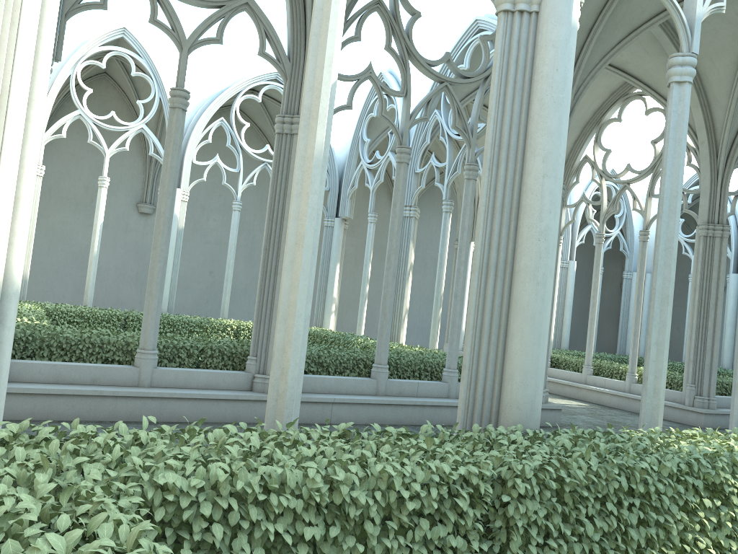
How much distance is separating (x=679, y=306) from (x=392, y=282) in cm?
2242

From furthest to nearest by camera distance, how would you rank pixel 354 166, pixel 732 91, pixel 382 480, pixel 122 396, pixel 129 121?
pixel 129 121 > pixel 354 166 > pixel 732 91 > pixel 122 396 > pixel 382 480

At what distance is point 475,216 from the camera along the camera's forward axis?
20057 millimetres

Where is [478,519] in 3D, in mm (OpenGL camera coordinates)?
(601, -1322, -3495)

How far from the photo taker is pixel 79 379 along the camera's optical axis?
293 inches

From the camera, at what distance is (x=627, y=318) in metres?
24.1

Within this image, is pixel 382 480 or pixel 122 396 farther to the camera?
pixel 122 396

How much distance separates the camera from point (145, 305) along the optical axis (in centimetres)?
785

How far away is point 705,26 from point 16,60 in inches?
493

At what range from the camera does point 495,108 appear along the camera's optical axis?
455 centimetres

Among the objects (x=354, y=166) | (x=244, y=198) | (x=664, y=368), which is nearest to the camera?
(x=664, y=368)

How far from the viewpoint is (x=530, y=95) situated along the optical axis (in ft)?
14.8

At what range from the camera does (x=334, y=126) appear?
63.6 feet

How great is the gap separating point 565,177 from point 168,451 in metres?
15.8

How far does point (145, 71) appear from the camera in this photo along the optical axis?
16.9 meters

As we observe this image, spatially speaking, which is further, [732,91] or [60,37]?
[732,91]

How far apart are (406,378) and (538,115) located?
6296 millimetres

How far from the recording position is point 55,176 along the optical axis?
18692mm

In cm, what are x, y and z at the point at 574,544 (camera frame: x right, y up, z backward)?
(110, -144, -343)

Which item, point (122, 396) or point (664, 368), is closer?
point (664, 368)

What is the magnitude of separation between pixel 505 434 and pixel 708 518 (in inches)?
55.2

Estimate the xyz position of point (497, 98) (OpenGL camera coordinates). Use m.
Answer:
(0.92, 1.27, -4.55)

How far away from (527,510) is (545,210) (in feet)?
6.64
